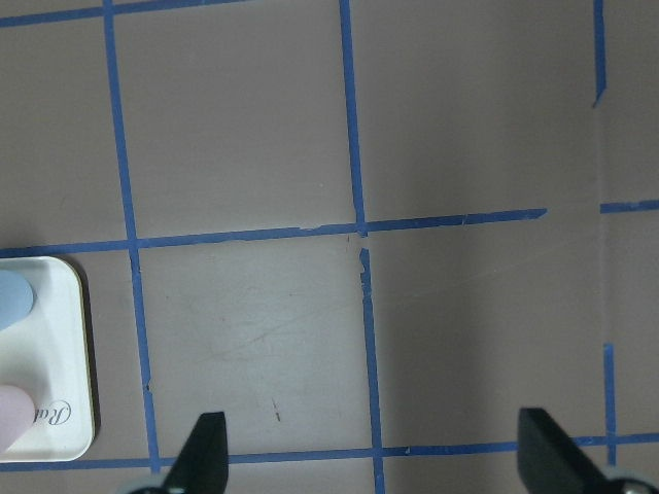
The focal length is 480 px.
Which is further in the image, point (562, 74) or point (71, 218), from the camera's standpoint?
point (71, 218)

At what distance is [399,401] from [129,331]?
299 mm

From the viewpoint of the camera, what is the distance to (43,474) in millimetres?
532

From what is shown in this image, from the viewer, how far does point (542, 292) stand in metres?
0.487

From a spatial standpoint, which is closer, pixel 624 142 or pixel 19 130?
pixel 624 142

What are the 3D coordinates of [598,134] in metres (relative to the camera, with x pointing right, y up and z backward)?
(0.264, 0.114, -0.473)

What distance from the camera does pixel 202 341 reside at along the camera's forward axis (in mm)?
512

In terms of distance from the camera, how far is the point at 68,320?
514 millimetres

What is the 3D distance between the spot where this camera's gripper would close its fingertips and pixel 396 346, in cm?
34.7

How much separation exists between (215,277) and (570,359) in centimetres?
37.9

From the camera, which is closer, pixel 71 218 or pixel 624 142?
pixel 624 142

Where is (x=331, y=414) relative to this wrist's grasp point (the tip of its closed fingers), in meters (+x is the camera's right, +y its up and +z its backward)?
(-0.014, -0.119, -0.349)

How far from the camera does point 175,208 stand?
50.3 centimetres

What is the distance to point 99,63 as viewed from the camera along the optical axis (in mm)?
495

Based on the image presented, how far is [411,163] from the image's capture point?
48.5 centimetres

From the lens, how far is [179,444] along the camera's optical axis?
0.522 meters

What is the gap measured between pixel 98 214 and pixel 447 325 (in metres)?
0.386

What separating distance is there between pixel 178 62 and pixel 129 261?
0.705 ft

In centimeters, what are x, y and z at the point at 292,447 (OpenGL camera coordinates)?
(-4.3, -21.4, -51.5)

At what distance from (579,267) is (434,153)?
18.7 centimetres

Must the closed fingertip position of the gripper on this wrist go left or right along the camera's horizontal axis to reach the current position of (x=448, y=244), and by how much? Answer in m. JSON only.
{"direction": "right", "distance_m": 0.106}

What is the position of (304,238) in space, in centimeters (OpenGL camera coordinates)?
(-2.9, 1.1, -49.7)

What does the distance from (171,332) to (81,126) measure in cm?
23.8

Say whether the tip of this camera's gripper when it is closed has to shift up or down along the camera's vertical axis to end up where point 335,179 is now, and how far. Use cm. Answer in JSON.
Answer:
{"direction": "up", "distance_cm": 12.9}

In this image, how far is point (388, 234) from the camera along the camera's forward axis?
0.492 meters
